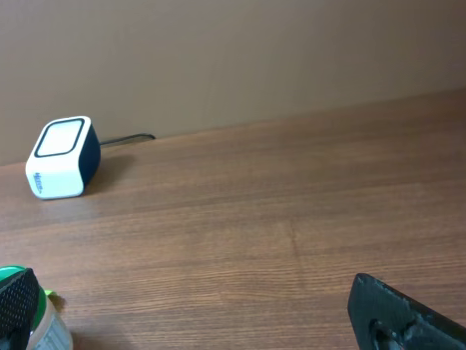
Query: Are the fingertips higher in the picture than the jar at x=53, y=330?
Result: Yes
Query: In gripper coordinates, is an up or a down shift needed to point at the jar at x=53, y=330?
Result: Down
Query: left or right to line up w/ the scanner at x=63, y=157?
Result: Left
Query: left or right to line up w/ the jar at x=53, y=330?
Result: Left
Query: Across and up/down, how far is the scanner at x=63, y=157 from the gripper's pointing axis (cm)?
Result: Left: 19.7 cm / down: 11.4 cm
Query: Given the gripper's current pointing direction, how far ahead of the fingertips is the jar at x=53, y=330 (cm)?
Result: ~8.7 cm
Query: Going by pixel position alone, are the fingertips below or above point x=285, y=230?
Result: Below
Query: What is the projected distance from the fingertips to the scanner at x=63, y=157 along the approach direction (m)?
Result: ~0.373 m
